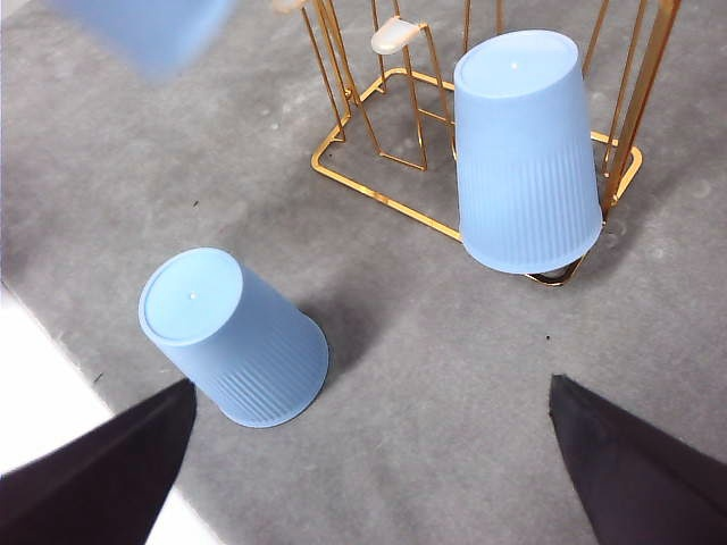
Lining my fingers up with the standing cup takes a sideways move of 7.0 cm left.
